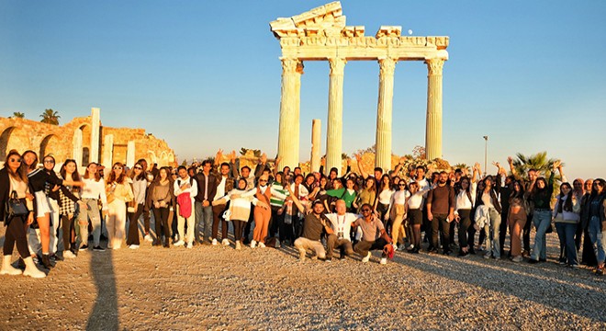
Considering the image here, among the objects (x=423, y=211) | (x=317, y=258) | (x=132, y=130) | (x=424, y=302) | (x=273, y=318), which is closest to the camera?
(x=273, y=318)

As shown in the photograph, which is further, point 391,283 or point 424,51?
point 424,51

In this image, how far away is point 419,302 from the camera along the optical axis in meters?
5.45

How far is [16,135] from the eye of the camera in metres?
32.1

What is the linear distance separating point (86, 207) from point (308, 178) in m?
4.58

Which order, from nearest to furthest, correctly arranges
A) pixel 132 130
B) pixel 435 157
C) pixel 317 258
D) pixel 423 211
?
pixel 317 258
pixel 423 211
pixel 435 157
pixel 132 130

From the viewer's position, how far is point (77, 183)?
7863mm

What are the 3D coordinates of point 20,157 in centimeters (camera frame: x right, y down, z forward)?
(-398, -11, 630)

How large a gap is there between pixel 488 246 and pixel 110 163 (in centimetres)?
2996

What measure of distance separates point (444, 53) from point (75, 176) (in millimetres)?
20309

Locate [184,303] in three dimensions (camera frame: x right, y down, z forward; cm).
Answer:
(-135, 157, 508)

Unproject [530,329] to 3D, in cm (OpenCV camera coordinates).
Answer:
(231, 167, 455)

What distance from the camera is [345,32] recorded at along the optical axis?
80.2 feet

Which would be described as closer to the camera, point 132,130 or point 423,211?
point 423,211

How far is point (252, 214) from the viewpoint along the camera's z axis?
1032cm

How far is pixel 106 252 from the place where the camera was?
827 centimetres

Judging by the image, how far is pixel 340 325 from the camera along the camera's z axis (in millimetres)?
4477

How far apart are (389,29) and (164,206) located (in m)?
18.4

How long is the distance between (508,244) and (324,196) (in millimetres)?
5081

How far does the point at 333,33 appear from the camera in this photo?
24406 millimetres

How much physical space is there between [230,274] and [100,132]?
3527cm

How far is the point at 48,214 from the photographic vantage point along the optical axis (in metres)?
6.73

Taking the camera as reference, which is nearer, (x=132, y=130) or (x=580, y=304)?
(x=580, y=304)
